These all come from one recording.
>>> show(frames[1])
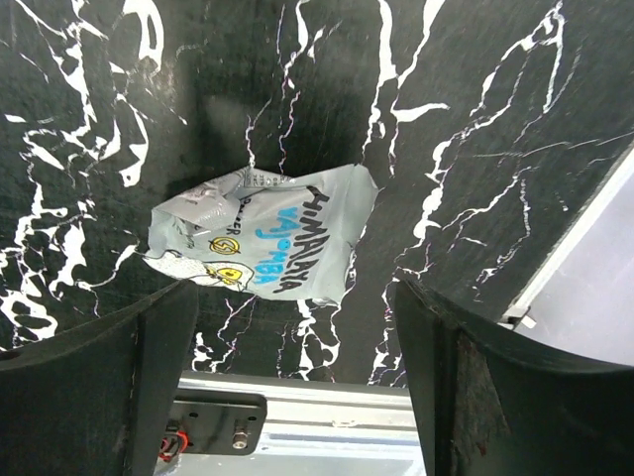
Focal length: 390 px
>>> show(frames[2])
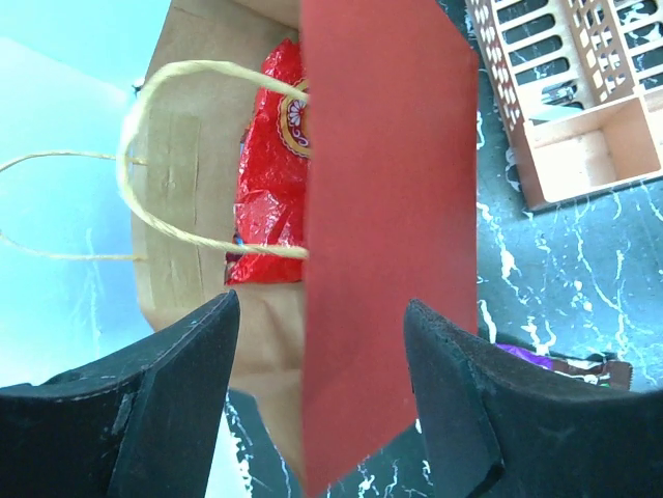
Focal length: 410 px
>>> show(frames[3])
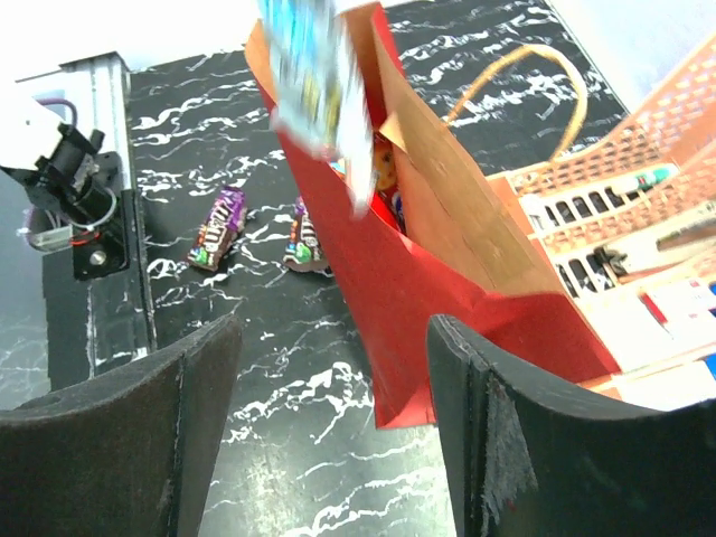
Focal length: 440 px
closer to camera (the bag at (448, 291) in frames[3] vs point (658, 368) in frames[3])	the bag at (448, 291) in frames[3]
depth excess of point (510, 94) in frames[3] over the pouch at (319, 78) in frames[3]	51.8 centimetres
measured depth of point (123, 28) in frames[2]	47.2 centimetres
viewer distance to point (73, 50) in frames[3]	70.4 centimetres
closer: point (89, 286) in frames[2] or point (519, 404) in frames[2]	point (519, 404) in frames[2]
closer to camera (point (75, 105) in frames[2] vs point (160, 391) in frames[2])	point (160, 391) in frames[2]
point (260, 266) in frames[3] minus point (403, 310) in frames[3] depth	24.5 centimetres
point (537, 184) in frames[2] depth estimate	34.6 centimetres
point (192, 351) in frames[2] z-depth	9.8 centimetres
